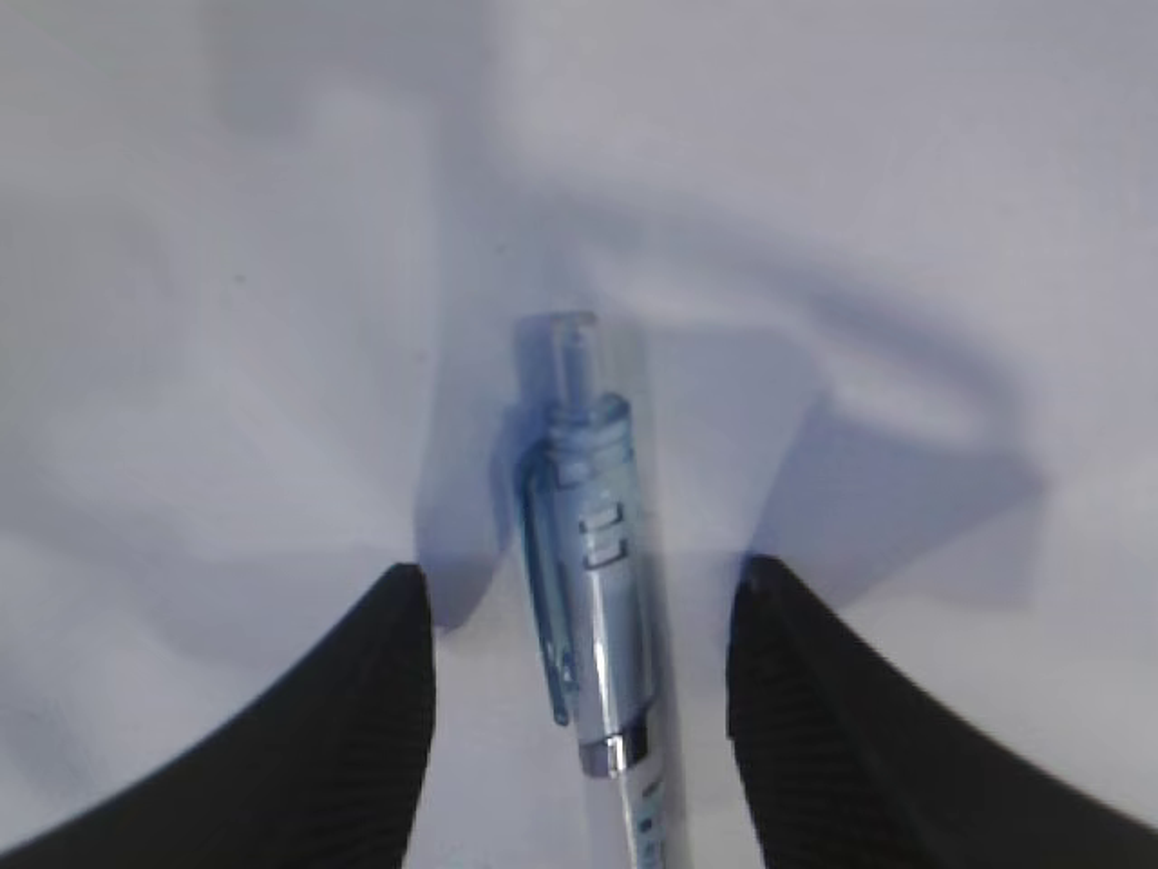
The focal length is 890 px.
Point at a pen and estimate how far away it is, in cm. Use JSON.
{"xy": [576, 475], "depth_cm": 10.7}
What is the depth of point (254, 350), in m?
0.116
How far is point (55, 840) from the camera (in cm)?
6.2
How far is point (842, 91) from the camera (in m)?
0.095
